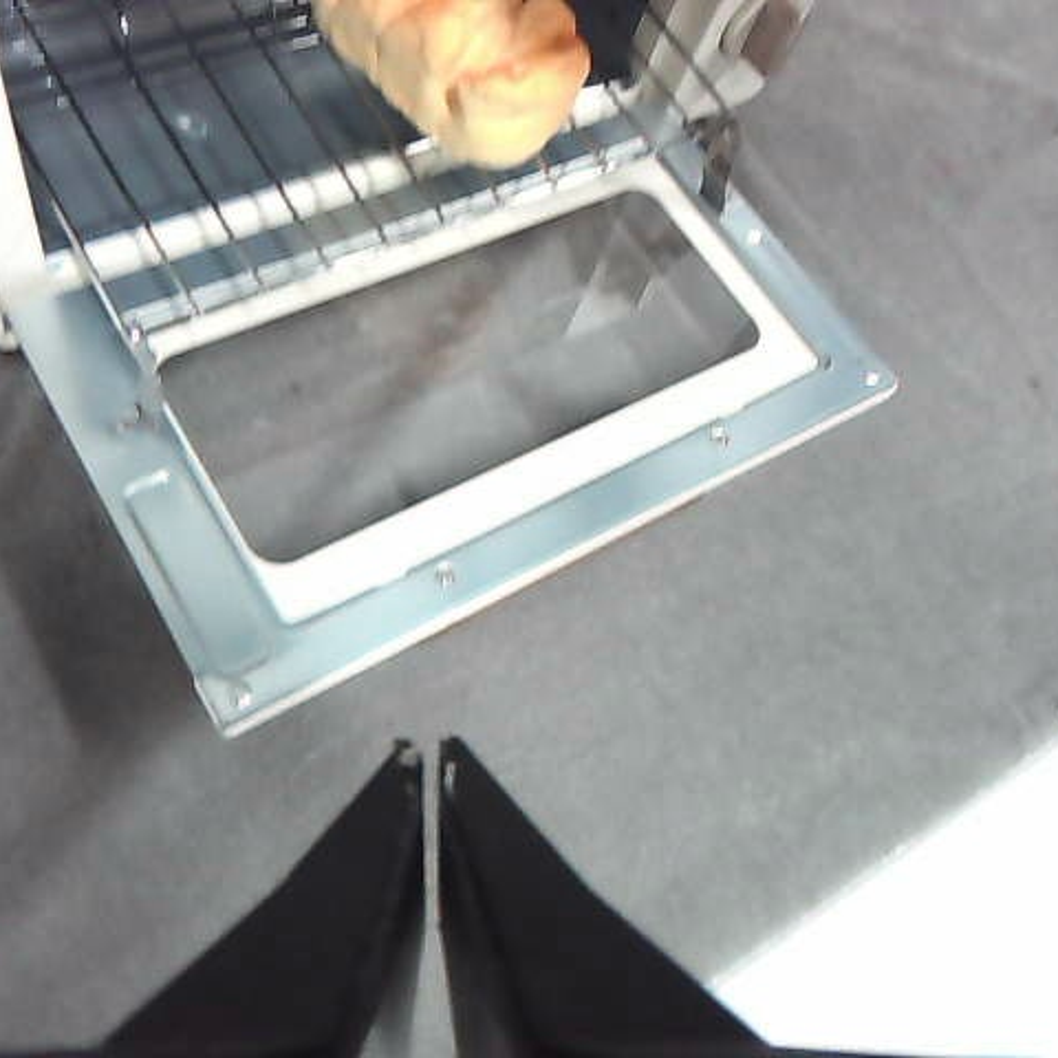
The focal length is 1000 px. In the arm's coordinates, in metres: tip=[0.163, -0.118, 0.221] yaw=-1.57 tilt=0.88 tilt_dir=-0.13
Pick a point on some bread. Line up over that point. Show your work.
Bread: pixel (488, 76)
Going straight down, the gripper lands at: (329, 941)
Error right in the picture ≈ 0.030 m
Error up in the picture ≈ 0.243 m
Picture right, in the arm's axes = (cos(yaw), sin(yaw)) = (cos(-1.57), sin(-1.57)) = (0.001, -1.000)
Picture up, in the arm's axes = (-sin(yaw), cos(yaw)) = (1.000, 0.001)
Move = error right * picture right + error up * picture up = 0.030 * (0.001, -1.000) + 0.243 * (1.000, 0.001) = (0.243, -0.030) m
Goal = tip + move = (0.163, -0.118) + (0.243, -0.030) = (0.406, -0.148) m
Length of the move = sqrt(0.243^2 + (-0.030)^2) = 0.245 m
Lined up before moving (within 0.02 m)? 0.245 >= 0.02, so no
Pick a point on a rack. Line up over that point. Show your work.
Rack: pixel (168, 159)
Going straight down, the gripper lands at: (329, 941)
Error right in the picture ≈ -0.077 m
Error up in the picture ≈ 0.262 m
Picture right, in the arm's axes = (cos(yaw), sin(yaw)) = (cos(-1.57), sin(-1.57)) = (0.001, -1.000)
Picture up, in the arm's axes = (-sin(yaw), cos(yaw)) = (1.000, 0.001)
Move = error right * picture right + error up * picture up = -0.077 * (0.001, -1.000) + 0.262 * (1.000, 0.001) = (0.262, 0.077) m
Goal = tip + move = (0.163, -0.118) + (0.262, 0.077) = (0.425, -0.041) m
Length of the move = sqrt(0.262^2 + 0.077^2) = 0.273 m
Lined up before moving (within 0.02 m)? 0.273 >= 0.02, so no
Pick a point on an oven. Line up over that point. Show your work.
Oven: pixel (364, 380)
Going straight down, the gripper lands at: (329, 941)
Error right in the picture ≈ 0.002 m
Error up in the picture ≈ 0.208 m
Picture right, in the arm's axes = (cos(yaw), sin(yaw)) = (cos(-1.57), sin(-1.57)) = (0.001, -1.000)
Picture up, in the arm's axes = (-sin(yaw), cos(yaw)) = (1.000, 0.001)
Move = error right * picture right + error up * picture up = 0.002 * (0.001, -1.000) + 0.208 * (1.000, 0.001) = (0.208, -0.002) m
Goal = tip + move = (0.163, -0.118) + (0.208, -0.002) = (0.371, -0.120) m
Length of the move = sqrt(0.208^2 + (-0.002)^2) = 0.208 m
Lined up before moving (within 0.02 m)? 0.208 >= 0.02, so no
